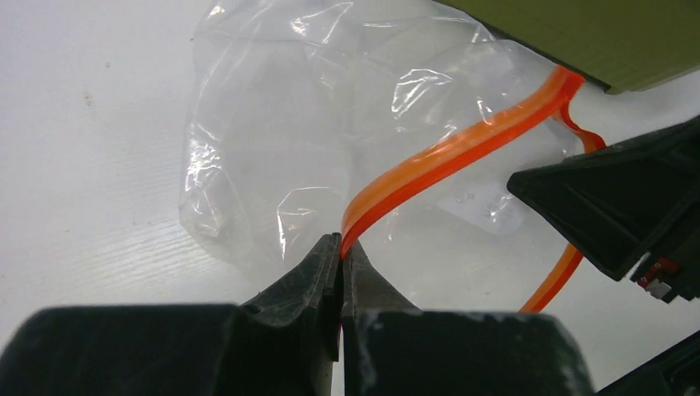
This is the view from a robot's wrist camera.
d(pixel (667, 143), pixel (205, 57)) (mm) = 342
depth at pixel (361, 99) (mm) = 357
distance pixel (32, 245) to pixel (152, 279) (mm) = 89
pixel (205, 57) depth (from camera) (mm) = 328
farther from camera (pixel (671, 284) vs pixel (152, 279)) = pixel (152, 279)
